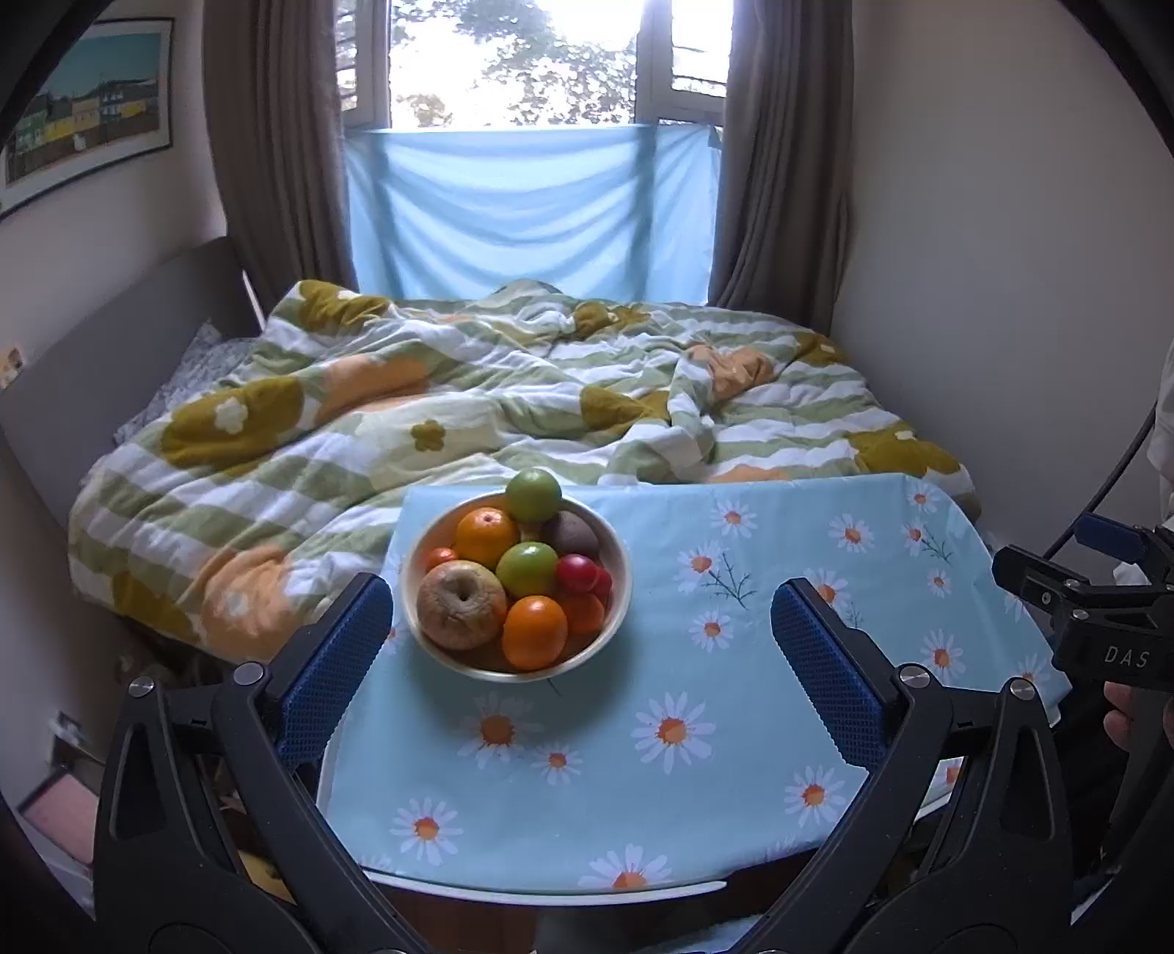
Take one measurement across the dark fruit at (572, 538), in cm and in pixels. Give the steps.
Actual size ≈ 5.5 cm
Edge pixels: (550, 518), (595, 558)
Apparent size = sqrt((595 - 550)^2 + (558 - 518)^2) = 60 px
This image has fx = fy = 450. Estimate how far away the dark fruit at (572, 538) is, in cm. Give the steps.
Depth = focal length * actual size / apparent size = 450 * 5.5 / 60 = 41.2 cm
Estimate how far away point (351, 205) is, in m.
1.263
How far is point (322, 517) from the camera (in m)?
0.689
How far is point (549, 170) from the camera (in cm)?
132.6
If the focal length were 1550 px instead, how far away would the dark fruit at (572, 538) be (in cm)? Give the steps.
Depth = focal length * actual size / apparent size = 1550 * 5.5 / 60 = 142.1 cm
